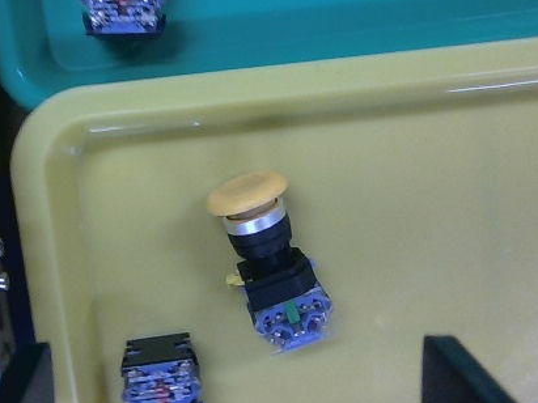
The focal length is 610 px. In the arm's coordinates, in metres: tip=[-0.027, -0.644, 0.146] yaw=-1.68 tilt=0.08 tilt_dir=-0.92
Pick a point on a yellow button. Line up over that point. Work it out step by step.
Yellow button: pixel (254, 190)
Spot straight below the gripper: (197, 237)
Error right in the picture ≈ 0.025 m
Error up in the picture ≈ 0.026 m
Picture right, in the arm's axes = (cos(yaw), sin(yaw)) = (cos(-1.68), sin(-1.68)) = (-0.109, -0.994)
Picture up, in the arm's axes = (-sin(yaw), cos(yaw)) = (0.994, -0.109)
Move = error right * picture right + error up * picture up = 0.025 * (-0.109, -0.994) + 0.026 * (0.994, -0.109) = (0.023, -0.028) m
Goal = tip + move = (-0.027, -0.644) + (0.023, -0.028) = (-0.004, -0.672) m
Distance to move = sqrt(0.023^2 + (-0.028)^2) = 0.036 m
Already lined up (within 0.02 m)? 0.036 >= 0.02, so no
